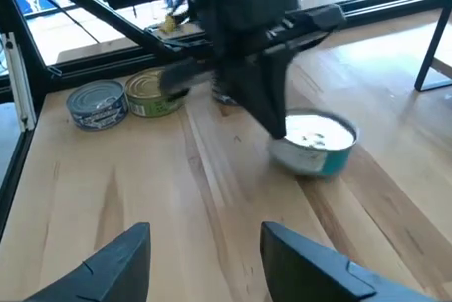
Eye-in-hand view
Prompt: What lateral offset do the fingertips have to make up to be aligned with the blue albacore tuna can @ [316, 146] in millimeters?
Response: 119 millimetres to the right

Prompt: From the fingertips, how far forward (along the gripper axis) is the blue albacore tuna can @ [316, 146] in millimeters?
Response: 206 millimetres

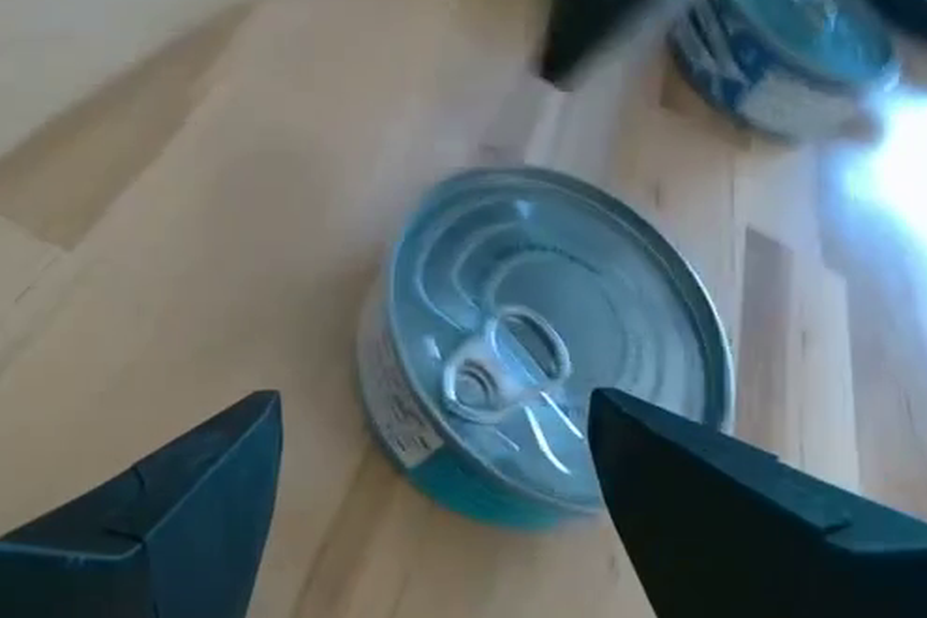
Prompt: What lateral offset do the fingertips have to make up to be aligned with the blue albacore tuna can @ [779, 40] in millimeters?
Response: 141 millimetres to the right

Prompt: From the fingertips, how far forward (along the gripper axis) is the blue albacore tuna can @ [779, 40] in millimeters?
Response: 160 millimetres

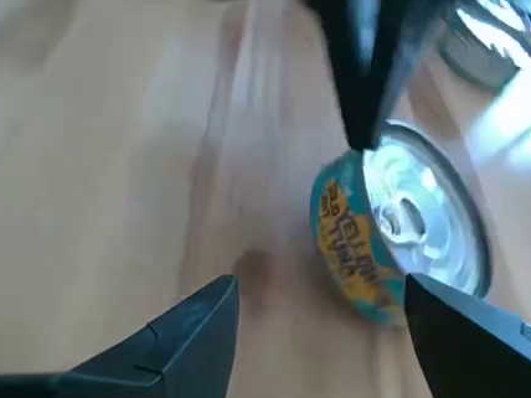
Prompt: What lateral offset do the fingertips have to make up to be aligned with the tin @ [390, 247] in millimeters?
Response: 25 millimetres to the right

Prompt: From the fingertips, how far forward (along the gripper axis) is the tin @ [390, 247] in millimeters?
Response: 36 millimetres

